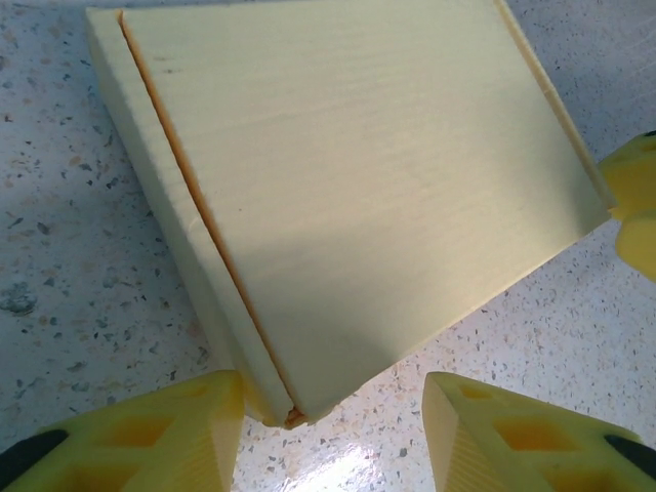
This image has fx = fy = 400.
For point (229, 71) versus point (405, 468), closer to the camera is point (229, 71).
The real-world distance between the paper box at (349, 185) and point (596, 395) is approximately 221 mm.
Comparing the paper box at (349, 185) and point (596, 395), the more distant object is point (596, 395).
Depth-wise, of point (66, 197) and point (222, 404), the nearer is point (222, 404).
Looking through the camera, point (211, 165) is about 90 mm away.
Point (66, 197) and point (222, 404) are 79 mm apart.
